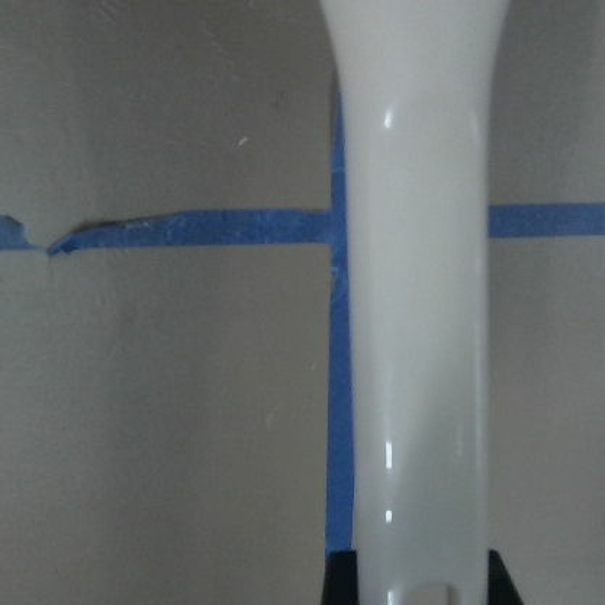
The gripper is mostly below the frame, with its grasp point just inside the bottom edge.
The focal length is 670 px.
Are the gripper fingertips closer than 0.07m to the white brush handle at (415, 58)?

No.

